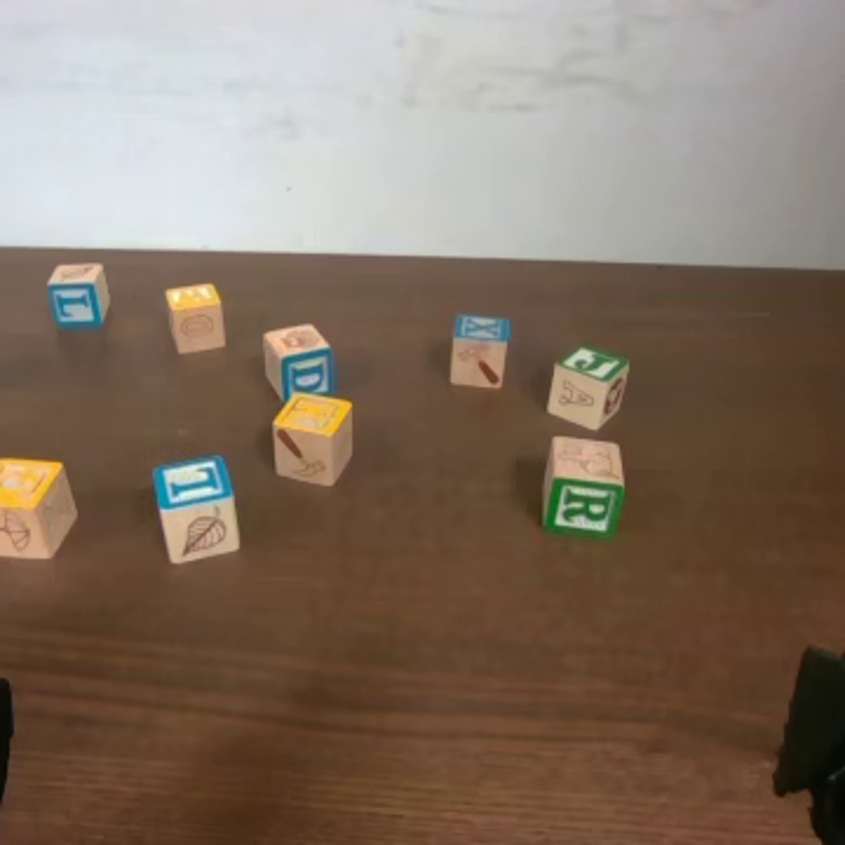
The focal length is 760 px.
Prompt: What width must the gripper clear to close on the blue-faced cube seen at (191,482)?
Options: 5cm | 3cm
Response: 3cm

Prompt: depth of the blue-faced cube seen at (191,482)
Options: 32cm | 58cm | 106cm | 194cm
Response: 32cm

